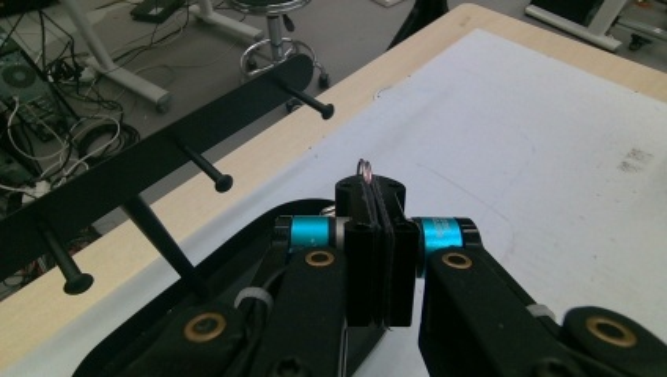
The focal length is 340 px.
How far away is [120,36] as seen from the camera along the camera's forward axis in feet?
5.95

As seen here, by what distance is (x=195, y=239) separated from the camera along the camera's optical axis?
351 millimetres

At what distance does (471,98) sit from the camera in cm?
47.3

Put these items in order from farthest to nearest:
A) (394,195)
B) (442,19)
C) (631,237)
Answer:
(442,19) > (631,237) > (394,195)

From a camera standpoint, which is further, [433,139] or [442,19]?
[442,19]

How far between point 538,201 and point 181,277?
36.1 centimetres

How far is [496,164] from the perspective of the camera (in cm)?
40.2

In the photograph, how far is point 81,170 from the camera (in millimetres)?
1266

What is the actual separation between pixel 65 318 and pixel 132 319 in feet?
0.33

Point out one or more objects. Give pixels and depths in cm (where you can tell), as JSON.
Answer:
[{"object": "black peg rack", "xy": [158, 161], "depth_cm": 16.6}, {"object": "small metal key ring", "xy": [364, 168]}]

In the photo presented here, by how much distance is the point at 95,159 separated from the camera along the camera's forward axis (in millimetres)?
1291

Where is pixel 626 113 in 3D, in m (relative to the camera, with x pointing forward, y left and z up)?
(0.456, -0.395, 0.101)

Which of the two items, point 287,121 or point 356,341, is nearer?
point 356,341

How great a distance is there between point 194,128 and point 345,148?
259mm

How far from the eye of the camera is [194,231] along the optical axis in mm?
359

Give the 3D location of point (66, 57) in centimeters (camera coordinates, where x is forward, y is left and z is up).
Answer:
(161.7, 127.5, 62.8)

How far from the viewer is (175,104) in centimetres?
149.9

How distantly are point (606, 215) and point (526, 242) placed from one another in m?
0.10
